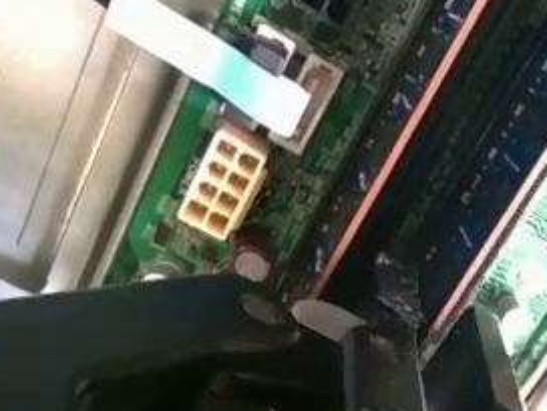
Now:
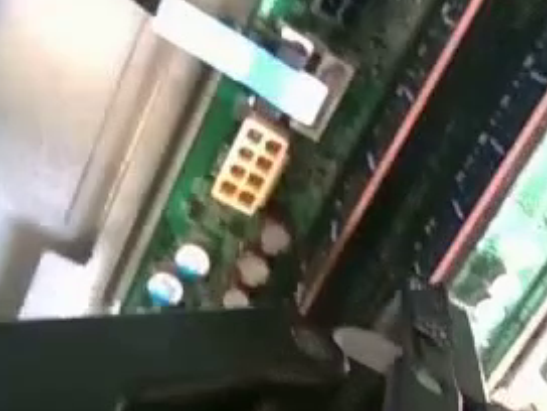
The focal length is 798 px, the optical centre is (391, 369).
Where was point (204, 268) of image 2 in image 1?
hidden
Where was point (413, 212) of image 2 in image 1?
[412, 237]
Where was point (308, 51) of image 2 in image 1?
[289, 51]
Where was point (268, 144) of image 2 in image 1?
[242, 158]
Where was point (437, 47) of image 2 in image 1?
[439, 47]
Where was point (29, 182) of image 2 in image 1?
out of view
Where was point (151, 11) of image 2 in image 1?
[104, 4]
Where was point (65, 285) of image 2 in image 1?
hidden
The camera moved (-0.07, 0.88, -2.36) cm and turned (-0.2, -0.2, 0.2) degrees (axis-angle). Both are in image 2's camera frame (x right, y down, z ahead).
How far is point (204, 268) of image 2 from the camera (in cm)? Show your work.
Match in image 1: hidden, so can't triangulate
Estimated depth ≈ 18.3 cm
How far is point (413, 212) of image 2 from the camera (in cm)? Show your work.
Match in image 1: (412, 237)
Lens distortion: small
With the camera's turn undone = (412, 237) rotated by (0.2, 0.2, -0.2) degrees = (414, 234)
Parallax in y = 234 − 212 = 22 px
Pixels from centre = 234 − 369 = -135 px
Depth = (focal length × move down − pixels from centre × move ahead) ÷ parallax = (798 × 0.88 − (-135) × (-2.36)) ÷ 22 = (702.24 − 318.6) ÷ 22 = 383.64 ÷ 22 = 17.4 cm
